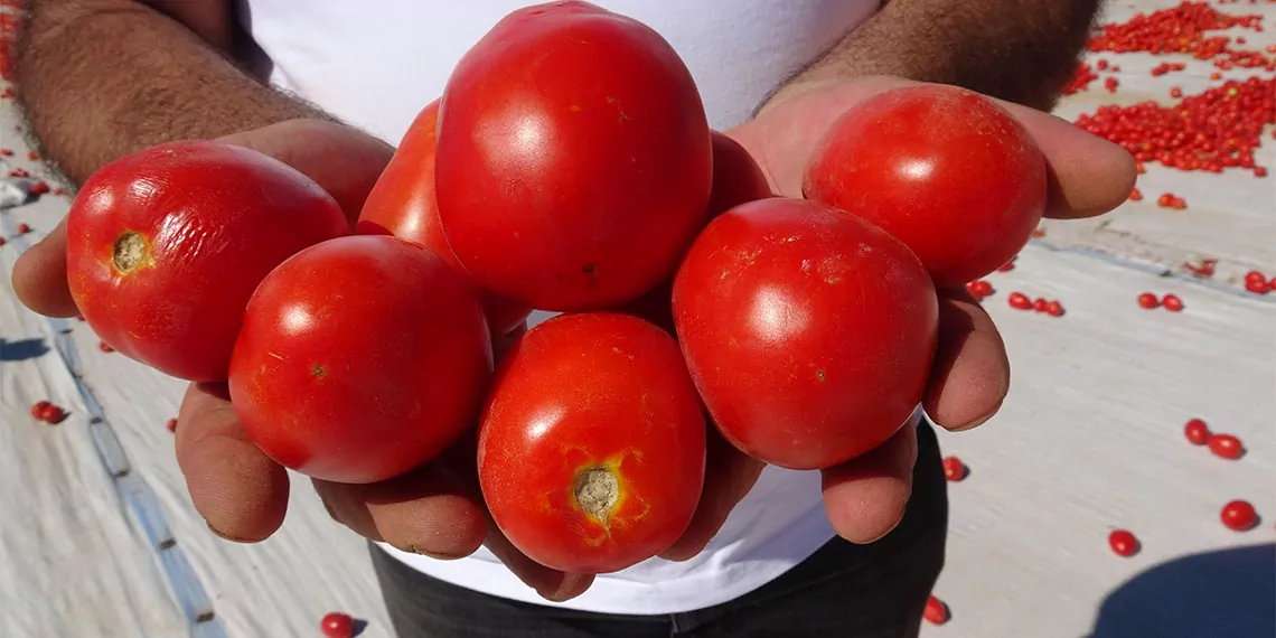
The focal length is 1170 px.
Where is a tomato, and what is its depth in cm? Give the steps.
Location: (187, 247)
Edge pixels: (82, 315), (303, 176)
Span in pixels = sqrt((303 - 82)**2 + (315 - 176)**2) = 261 px
Real span ~ 5.8 cm
Distance from the camera = focal length * real span / span in pixels = 1170 * 5.8 / 261 = 26.0 cm
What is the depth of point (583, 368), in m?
0.241
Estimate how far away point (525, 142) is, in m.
0.246
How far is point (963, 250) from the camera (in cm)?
26.5
